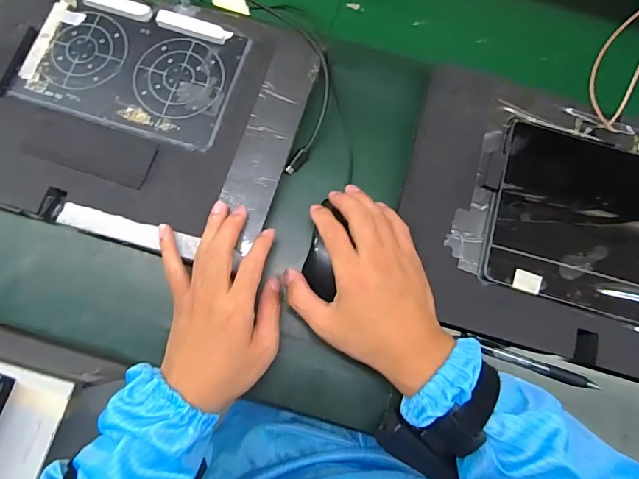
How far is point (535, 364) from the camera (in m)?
0.40
